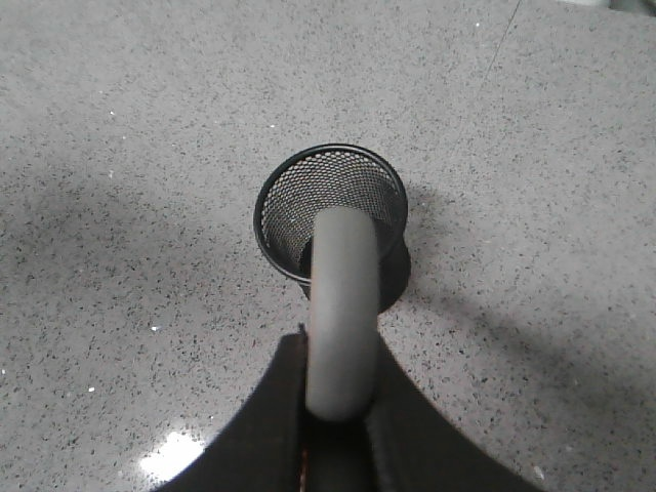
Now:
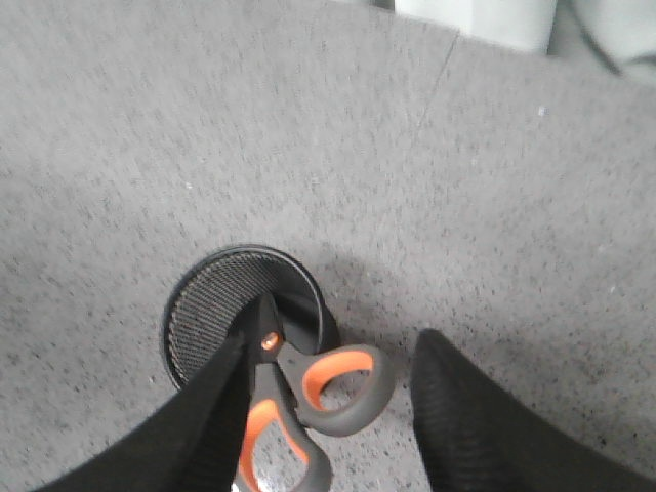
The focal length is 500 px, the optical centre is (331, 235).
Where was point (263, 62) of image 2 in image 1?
[341, 23]
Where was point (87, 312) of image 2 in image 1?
[180, 231]
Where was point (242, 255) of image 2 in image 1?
[333, 147]
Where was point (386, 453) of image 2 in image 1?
[462, 352]
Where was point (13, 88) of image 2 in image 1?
[119, 53]
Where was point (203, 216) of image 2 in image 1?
[285, 151]
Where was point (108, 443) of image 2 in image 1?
[195, 343]
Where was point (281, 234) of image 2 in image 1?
hidden
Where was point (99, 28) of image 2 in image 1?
[195, 3]
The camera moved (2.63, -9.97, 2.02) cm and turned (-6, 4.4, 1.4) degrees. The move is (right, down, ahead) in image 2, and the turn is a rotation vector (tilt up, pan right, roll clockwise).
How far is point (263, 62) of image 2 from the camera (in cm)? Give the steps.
In image 1: (341, 23)
Lens distortion: small
Corrected for the turn = (341, 23) rotated by (6, -4.4, -1.4) degrees = (296, -42)
Shift in y = -42 − 62 = -104 px
Pixels from centre = -42 − 235 = -277 px
Depth = (focal length × move down − pixels from centre × move ahead) ÷ shift = (500 × (-9.97) − (-277) × 2.02) ÷ (-104) = (-4985 − (-559.54)) ÷ (-104) = -4425.46 ÷ (-104) = 42.6 cm
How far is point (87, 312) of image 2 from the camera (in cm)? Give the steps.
In image 1: (180, 231)
Lens distortion: small
Corrected for the turn = (180, 231) rotated by (6, -4.4, -1.4) degrees = (135, 182)
Shift in y = 182 − 312 = -130 px
Pixels from centre = 182 − 235 = -53 px
Depth = (focal length × move down − pixels from centre × move ahead) ÷ shift = (500 × (-9.97) − (-53) × 2.02) ÷ (-130) = (-4985 − (-107.06)) ÷ (-130) = -4877.94 ÷ (-130) = 37.5 cm
